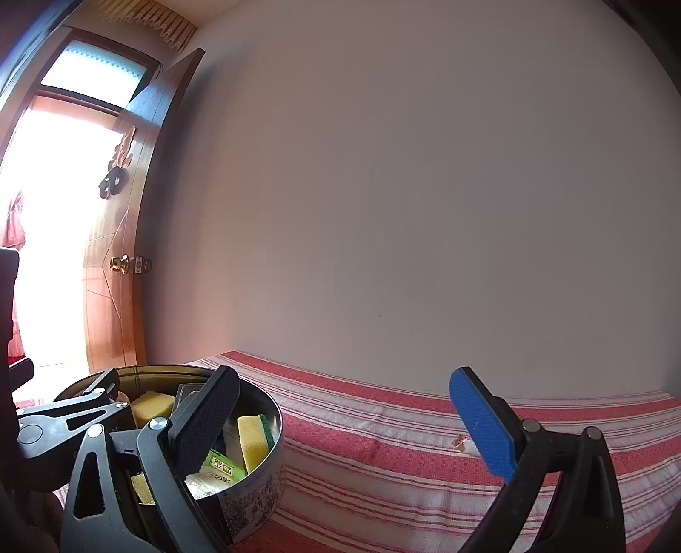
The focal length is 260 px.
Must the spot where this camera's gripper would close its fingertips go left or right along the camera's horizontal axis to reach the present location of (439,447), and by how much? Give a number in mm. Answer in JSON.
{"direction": "right", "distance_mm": 111}

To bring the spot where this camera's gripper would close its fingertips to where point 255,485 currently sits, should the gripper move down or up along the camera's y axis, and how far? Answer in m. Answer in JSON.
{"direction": "down", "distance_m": 0.092}

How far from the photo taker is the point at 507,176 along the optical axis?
360mm

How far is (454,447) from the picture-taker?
24.8cm

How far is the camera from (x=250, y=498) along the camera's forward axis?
119mm

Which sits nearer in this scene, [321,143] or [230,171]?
[321,143]

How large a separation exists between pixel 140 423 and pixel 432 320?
450 mm

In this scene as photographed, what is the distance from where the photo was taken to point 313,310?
522 mm

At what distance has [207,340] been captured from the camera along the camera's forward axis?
2.212 ft

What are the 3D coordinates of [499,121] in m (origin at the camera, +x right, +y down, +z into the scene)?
(0.295, -0.317, 0.354)

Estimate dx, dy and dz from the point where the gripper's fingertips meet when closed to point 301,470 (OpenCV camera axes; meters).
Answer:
(-0.043, 0.146, 0.082)

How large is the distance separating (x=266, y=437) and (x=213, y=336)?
0.562 m

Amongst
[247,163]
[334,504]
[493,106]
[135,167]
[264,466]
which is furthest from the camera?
[135,167]

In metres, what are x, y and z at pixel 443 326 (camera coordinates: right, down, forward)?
(0.169, 0.066, 0.419)

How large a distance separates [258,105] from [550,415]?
3.223 ft

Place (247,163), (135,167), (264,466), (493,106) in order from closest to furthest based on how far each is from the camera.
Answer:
(264,466) < (493,106) < (247,163) < (135,167)

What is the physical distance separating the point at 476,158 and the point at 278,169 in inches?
17.06

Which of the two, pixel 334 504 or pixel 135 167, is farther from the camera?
pixel 135 167

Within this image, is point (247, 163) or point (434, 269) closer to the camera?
point (434, 269)

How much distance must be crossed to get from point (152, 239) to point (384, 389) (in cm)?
90.9

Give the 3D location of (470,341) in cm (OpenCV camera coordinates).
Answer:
(21.5, 9.0, 39.9)

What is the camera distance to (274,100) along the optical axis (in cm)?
56.9

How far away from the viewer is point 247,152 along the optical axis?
0.606 m

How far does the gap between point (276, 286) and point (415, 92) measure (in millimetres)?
523

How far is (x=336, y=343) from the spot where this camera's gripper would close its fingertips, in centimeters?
38.1

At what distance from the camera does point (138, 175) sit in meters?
0.686

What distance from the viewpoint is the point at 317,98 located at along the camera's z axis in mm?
513
